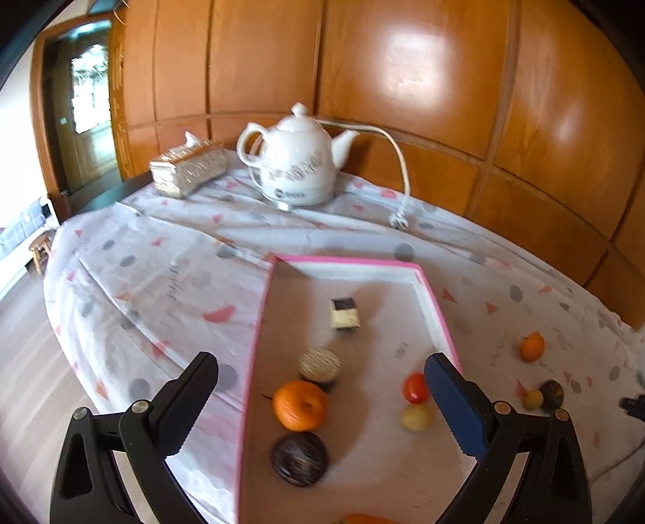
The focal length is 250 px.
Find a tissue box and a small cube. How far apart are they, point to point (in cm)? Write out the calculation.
Tissue box: at (188, 169), depth: about 45.8 cm
Small cube: at (344, 313), depth: about 24.5 cm
Difference across the image: about 42.7 cm
Depth difference = 45.8 - 24.5 = 21.3 cm
Straight-line distance = sqrt(difference across the image^2 + depth difference^2) = sqrt(42.7^2 + 21.3^2) = 47.7 cm
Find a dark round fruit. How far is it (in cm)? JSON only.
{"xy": [299, 458], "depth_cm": 14.0}
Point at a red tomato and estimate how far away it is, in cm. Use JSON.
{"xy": [414, 388], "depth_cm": 18.7}
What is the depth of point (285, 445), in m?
0.15
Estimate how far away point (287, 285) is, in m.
0.29
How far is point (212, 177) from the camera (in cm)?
53.4
